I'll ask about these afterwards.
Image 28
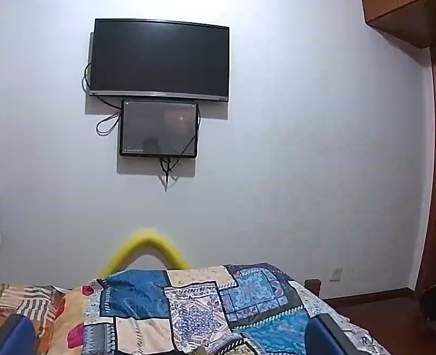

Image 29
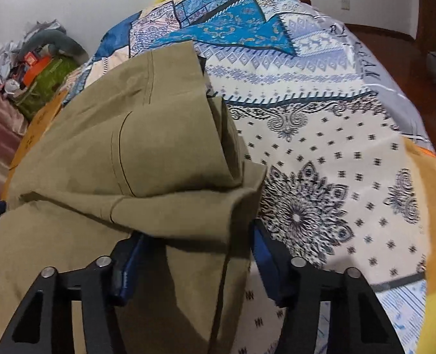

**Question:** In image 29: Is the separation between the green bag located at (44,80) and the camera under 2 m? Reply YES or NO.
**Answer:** YES

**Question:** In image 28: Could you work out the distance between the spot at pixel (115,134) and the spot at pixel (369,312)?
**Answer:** approximately 2.06 m

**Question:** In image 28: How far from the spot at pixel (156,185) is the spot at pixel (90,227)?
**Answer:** approximately 0.42 m

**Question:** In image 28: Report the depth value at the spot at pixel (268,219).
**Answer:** approximately 1.90 m

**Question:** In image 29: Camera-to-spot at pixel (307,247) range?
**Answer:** approximately 0.15 m

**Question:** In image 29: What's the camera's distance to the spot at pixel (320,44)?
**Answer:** approximately 0.24 m

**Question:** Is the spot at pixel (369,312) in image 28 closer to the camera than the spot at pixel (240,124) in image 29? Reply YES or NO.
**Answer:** NO

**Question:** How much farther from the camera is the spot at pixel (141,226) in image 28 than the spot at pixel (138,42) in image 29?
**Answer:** 1.23 m

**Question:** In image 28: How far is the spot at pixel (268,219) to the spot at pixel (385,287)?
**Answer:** approximately 1.25 m

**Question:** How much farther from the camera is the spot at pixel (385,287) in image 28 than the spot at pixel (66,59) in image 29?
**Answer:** 1.15 m

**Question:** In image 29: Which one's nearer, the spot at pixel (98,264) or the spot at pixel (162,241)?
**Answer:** the spot at pixel (98,264)

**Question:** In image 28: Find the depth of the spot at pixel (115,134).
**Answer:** approximately 1.64 m

